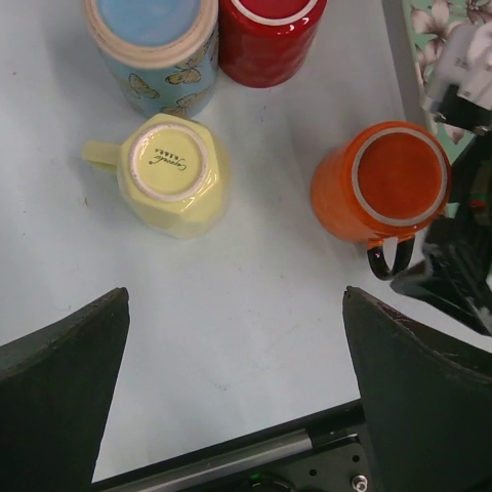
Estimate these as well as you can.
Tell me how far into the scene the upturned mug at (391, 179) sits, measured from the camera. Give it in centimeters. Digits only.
28.3

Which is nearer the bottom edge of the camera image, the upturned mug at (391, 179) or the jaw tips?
the jaw tips

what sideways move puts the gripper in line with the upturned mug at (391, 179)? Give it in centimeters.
right by 10.9

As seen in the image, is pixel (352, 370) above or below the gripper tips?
below

